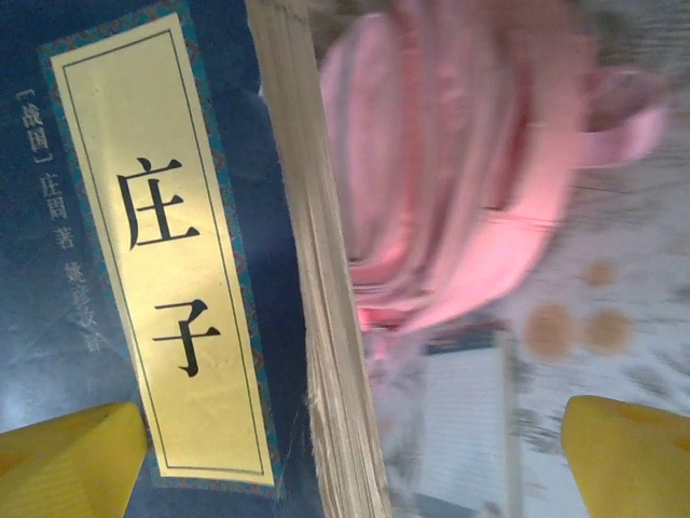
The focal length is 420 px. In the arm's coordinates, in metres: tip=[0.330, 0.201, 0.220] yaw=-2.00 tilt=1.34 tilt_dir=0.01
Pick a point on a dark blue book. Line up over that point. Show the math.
Dark blue book: at (149, 272)
Spot straight below the gripper: (353, 419)
Gap right in the picture ≈ 0.001 m
Gap up in the picture ≈ 0.024 m
Picture right, in the arm's axes = (cos(yaw), sin(yaw)) = (cos(-2.00), sin(-2.00)) = (-0.416, -0.909)
Picture up, in the arm's axes = (-sin(yaw), cos(yaw)) = (0.909, -0.416)
Move = gap right × picture right + gap up × picture up = 0.001 × (-0.416, -0.909) + 0.024 × (0.909, -0.416) = (0.021, -0.011) m
Target = tip + move = (0.330, 0.201) + (0.021, -0.011) = (0.351, 0.190) m
Length of the move = √(0.021² + (-0.011)²) = 0.024 m
Lined up to begin with (within 0.02 m)? 0.024 ≥ 0.02, so no
